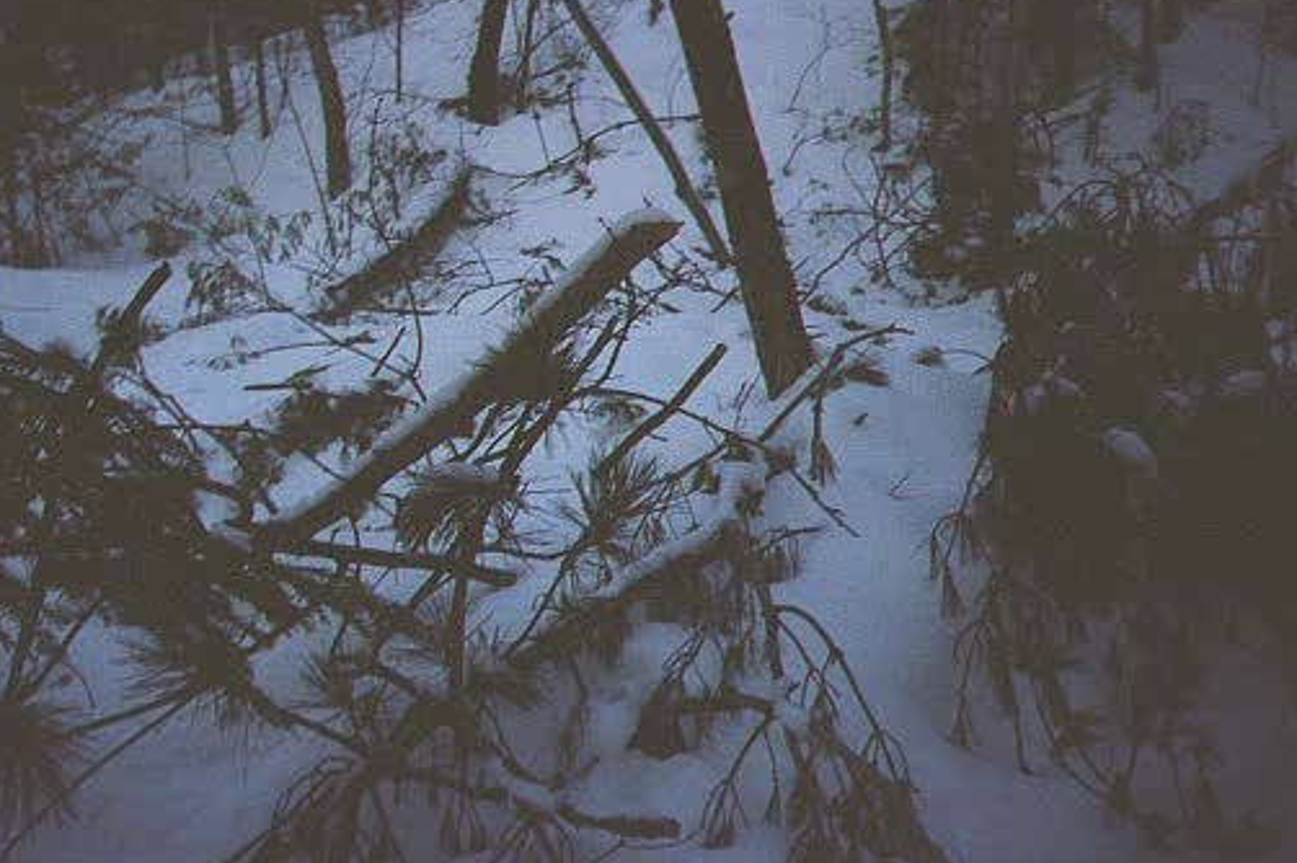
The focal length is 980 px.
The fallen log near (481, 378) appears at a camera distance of 2.84 metres.
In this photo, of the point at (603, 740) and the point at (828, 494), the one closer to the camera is the point at (603, 740).
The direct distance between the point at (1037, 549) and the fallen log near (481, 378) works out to 1.76 metres.
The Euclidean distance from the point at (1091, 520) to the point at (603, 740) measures 1.60 metres.
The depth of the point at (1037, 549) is 2.98 metres.
